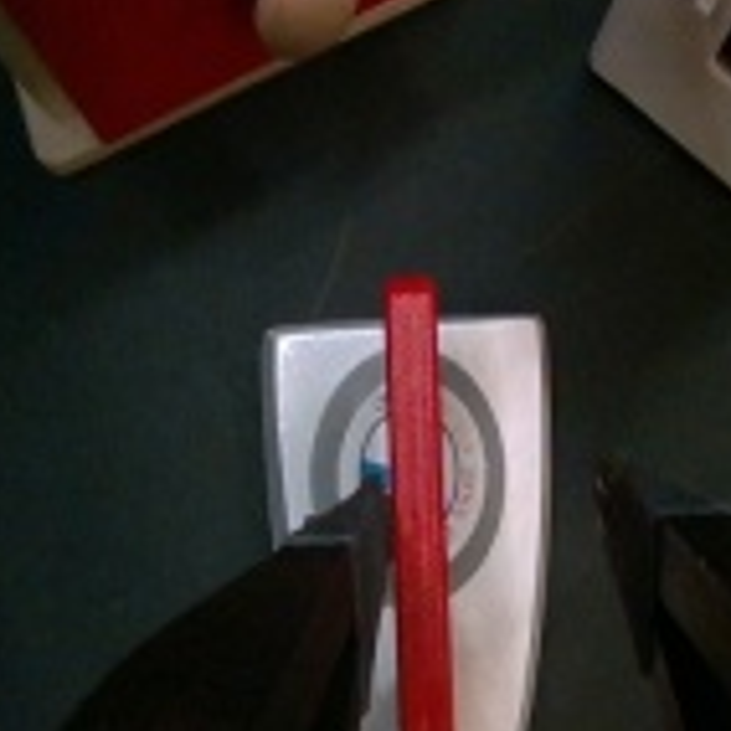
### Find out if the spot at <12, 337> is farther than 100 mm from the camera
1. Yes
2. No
1

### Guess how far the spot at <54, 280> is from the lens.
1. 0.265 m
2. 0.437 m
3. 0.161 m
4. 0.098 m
1

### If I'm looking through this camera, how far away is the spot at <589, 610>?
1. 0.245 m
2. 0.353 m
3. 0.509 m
1

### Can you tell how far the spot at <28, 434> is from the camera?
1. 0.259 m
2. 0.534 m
1

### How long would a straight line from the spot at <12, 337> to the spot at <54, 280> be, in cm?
1.8 cm.

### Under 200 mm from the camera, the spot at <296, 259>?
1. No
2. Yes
1

